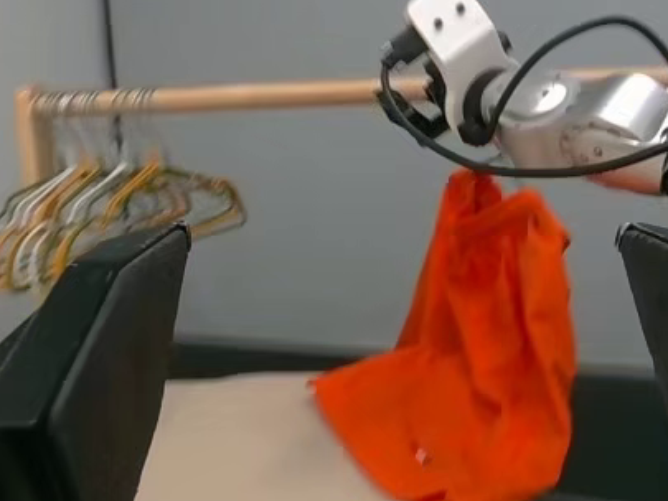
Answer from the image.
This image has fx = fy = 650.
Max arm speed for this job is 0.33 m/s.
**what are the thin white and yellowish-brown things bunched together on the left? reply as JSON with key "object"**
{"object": "clothes hangers"}

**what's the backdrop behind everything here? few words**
plain grey wall or panels

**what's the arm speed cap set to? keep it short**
0.33 m/s

**From where this photo was taken, how far away is the point @ (477,360)? Roughly is fine. Reply in plain English.**
Looking through the camera, the point @ (477,360) is about 61 centimetres away.

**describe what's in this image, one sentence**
A robot arm holds up a bright orange piece of cloth over a pale surface, with a wooden rail of hangers behind it and dark gripper fingers at the left and right edges.

